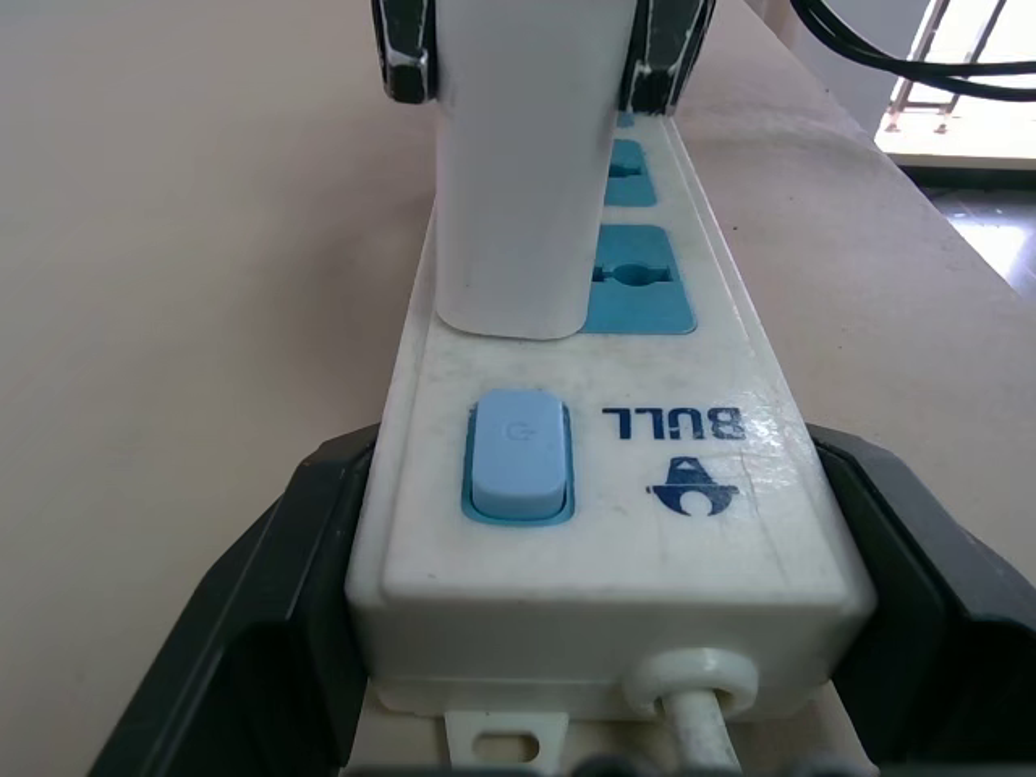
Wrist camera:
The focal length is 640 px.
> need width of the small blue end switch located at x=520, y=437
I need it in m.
~0.012 meters
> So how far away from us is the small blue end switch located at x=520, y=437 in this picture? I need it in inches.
~3.1 inches
